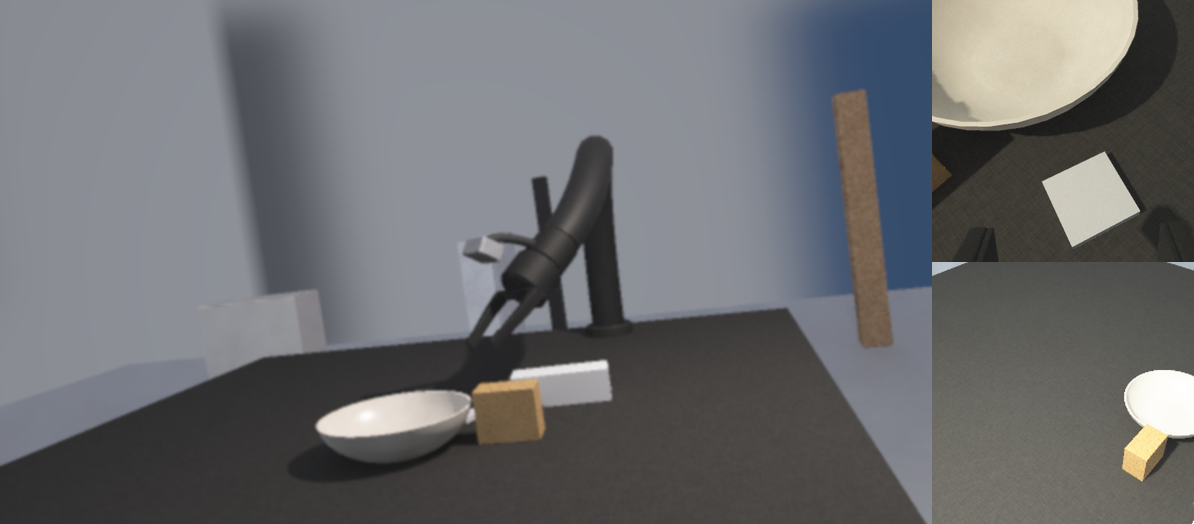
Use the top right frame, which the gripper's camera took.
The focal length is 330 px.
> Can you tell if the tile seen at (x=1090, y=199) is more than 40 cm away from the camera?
No
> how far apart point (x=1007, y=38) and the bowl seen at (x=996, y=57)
About 2.2 cm
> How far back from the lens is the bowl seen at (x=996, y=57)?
About 27.7 cm
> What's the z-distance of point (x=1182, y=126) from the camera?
About 22.9 cm
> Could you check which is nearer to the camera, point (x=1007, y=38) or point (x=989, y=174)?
Point (x=989, y=174)
